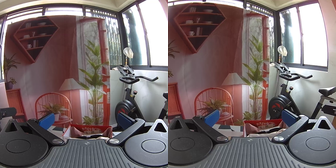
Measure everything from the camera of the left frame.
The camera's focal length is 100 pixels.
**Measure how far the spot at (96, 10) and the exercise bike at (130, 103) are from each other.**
186.1 cm or so.

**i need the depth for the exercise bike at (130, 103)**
Depth: 115.0 cm.

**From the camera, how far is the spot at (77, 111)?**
Approximately 108.3 cm.

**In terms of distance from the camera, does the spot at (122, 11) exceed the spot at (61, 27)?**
Yes.

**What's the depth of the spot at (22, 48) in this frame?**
Its depth is about 82.8 cm.

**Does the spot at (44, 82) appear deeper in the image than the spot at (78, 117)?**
No.

